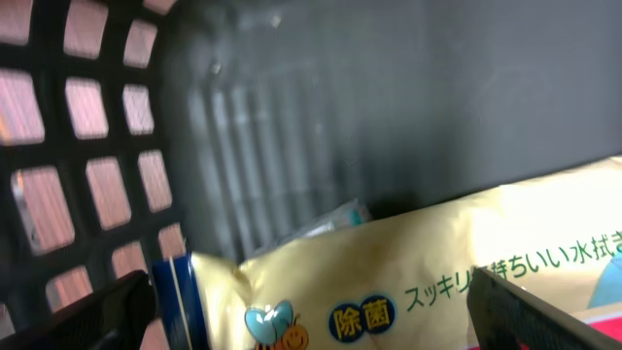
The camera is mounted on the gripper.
For the fingertips to be even with the packet at pixel [558, 232], the arm must advance 0.029 m.
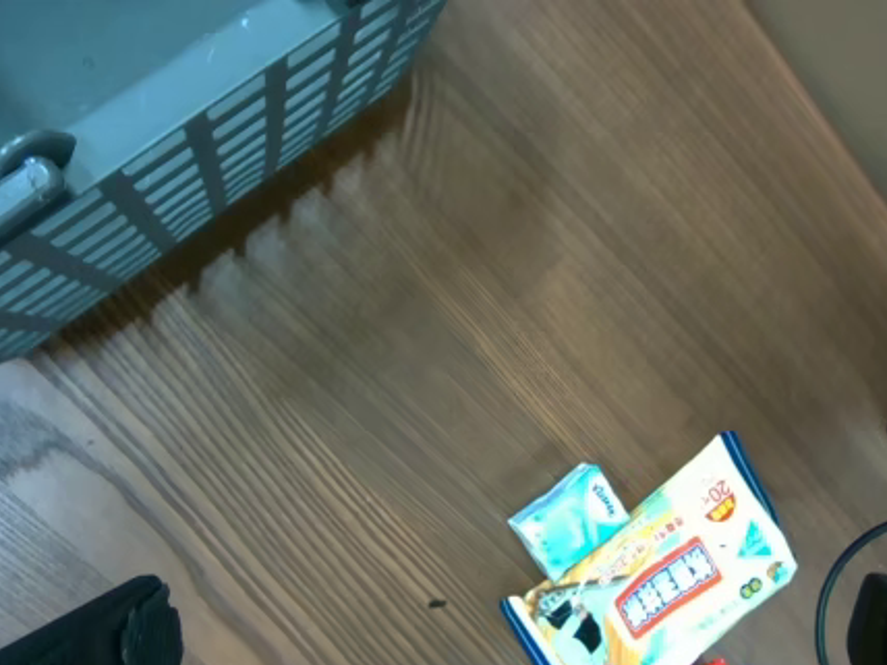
For the fingertips to be even with the packet at pixel [618, 624], the arm must advance 0.285 m.
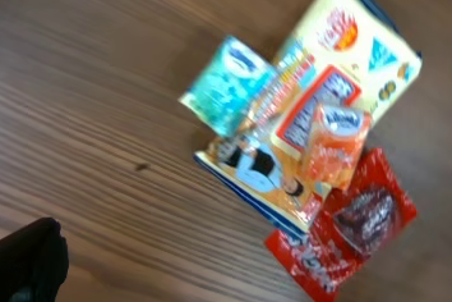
For the fingertips to be even with the packet at pixel [340, 128], the arm must advance 0.244 m.
